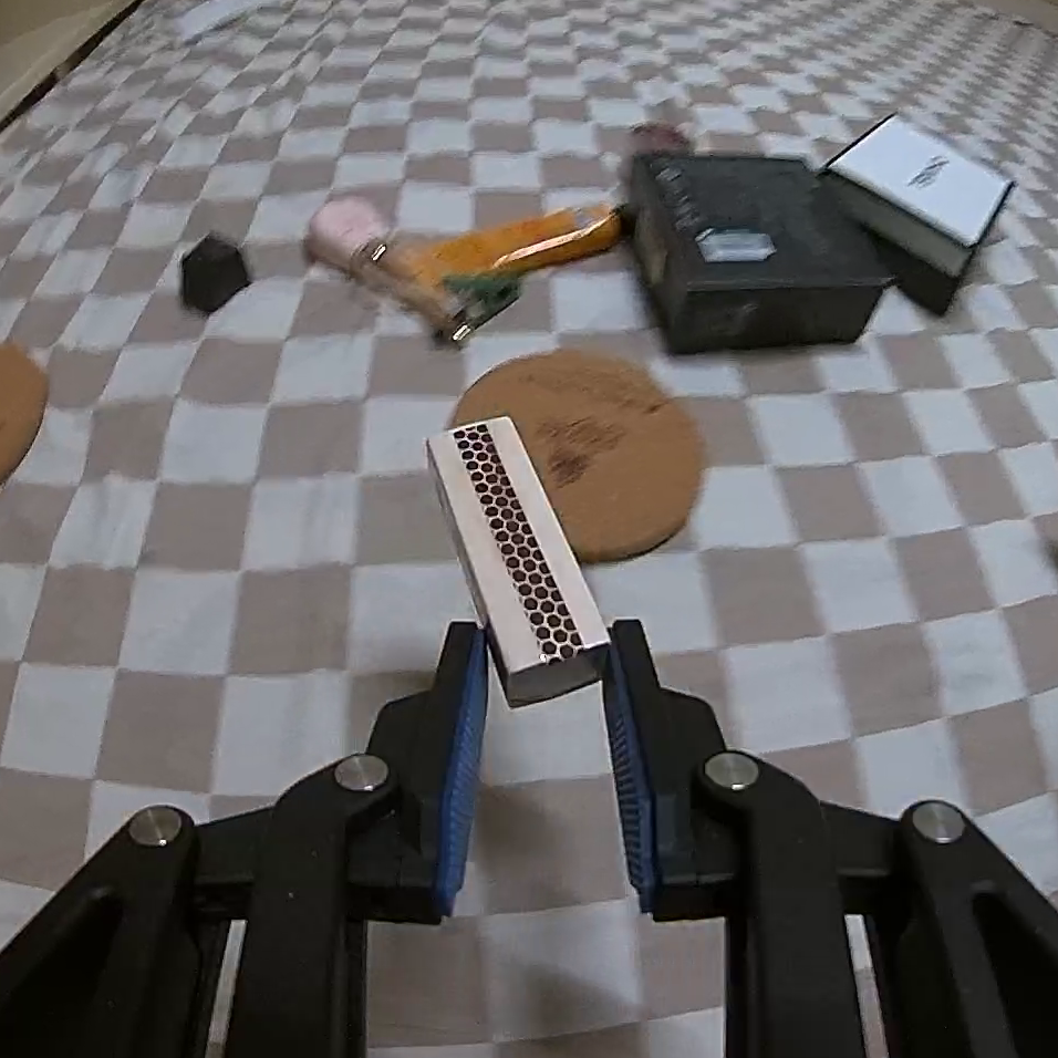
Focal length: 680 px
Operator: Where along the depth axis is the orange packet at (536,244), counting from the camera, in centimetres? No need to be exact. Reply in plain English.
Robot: From the viewpoint of this photo, the orange packet at (536,244) is 31 cm away.
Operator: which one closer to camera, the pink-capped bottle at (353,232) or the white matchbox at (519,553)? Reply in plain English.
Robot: Checking the pink-capped bottle at (353,232) against the white matchbox at (519,553), the one with less depth is the white matchbox.
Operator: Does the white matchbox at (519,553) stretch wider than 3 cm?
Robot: no
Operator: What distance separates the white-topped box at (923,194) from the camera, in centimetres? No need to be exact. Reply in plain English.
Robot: The white-topped box at (923,194) is at a depth of 30 cm.
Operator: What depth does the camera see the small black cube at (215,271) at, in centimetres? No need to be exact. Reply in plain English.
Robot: Relative to the camera, the small black cube at (215,271) sits at a depth of 27 cm.
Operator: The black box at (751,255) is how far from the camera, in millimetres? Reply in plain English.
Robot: In this image, the depth of the black box at (751,255) is roughly 269 mm.
